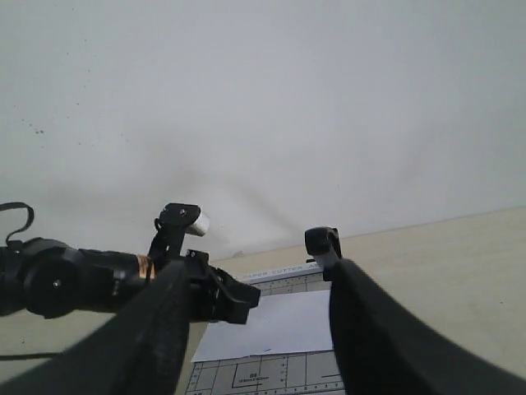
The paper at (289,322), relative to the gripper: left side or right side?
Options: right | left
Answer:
right
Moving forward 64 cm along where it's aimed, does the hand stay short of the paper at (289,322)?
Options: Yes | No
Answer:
No
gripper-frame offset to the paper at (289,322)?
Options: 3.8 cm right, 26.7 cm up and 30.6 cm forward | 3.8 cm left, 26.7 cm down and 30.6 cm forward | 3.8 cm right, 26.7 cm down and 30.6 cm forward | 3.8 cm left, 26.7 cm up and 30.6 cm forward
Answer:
3.8 cm right, 26.7 cm down and 30.6 cm forward
